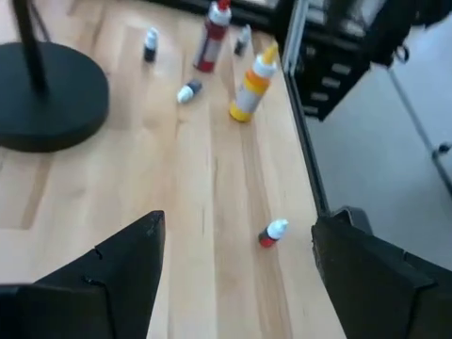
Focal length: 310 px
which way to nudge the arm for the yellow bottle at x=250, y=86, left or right Right.
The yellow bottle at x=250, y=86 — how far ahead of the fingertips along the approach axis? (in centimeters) 31.2 centimeters.
